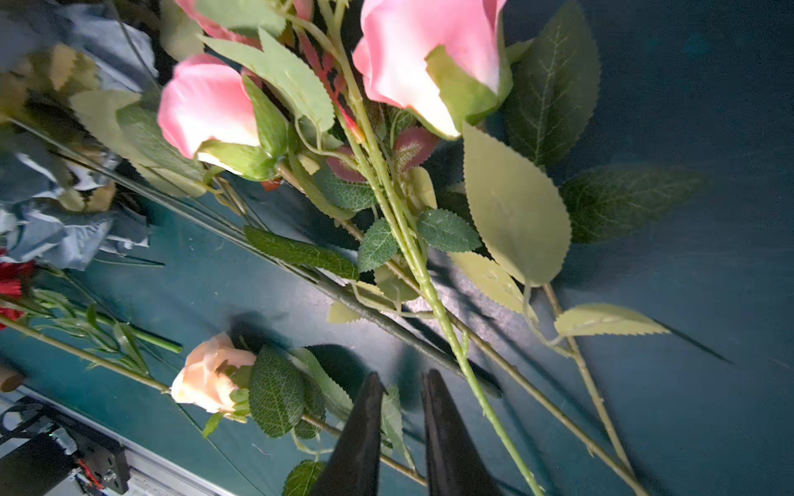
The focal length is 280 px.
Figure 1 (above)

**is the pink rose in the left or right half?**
Left

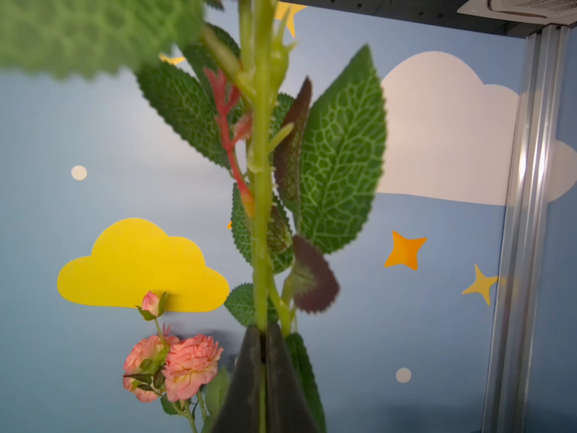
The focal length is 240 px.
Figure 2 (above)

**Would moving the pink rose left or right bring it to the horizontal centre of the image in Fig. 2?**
Right

